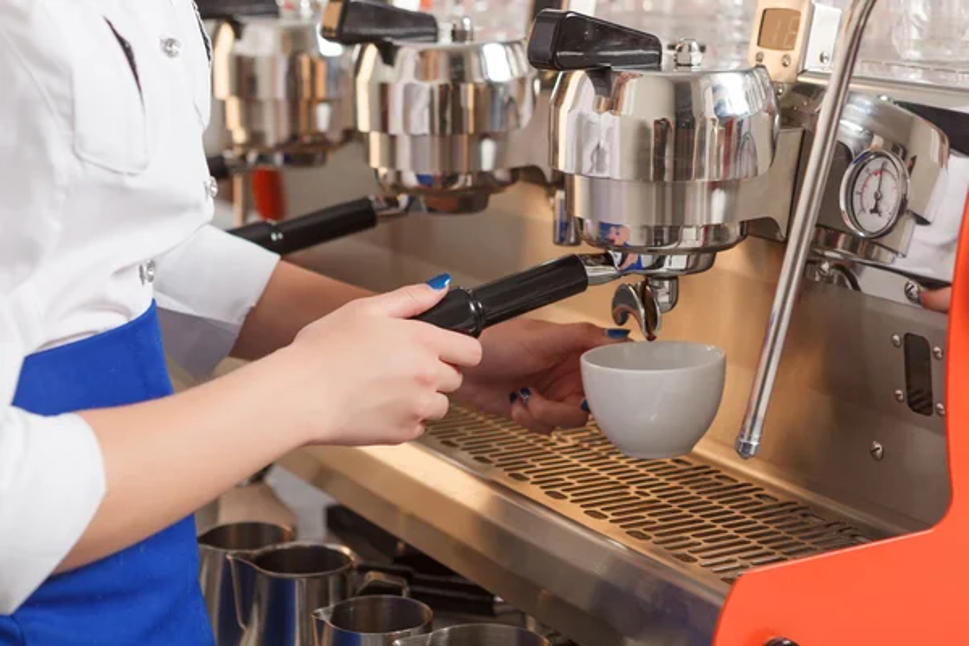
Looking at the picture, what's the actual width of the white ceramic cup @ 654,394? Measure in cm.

9.1 centimeters

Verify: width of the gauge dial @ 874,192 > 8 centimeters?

nope

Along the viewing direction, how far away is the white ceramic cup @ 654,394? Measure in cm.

144.5 centimeters

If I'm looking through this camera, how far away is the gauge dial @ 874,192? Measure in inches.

56.2 inches

